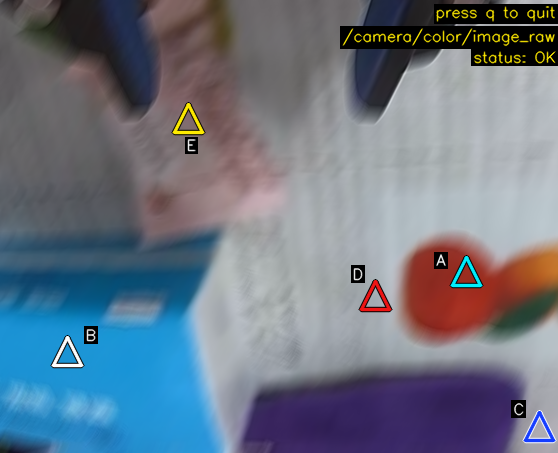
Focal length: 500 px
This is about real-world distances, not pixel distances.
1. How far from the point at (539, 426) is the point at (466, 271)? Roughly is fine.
13 centimeters
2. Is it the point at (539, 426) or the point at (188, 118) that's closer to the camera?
the point at (188, 118)
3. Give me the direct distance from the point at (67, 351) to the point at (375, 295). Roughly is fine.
12 centimeters
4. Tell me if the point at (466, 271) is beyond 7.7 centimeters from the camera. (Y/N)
Y
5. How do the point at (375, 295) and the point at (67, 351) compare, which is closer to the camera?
the point at (67, 351)
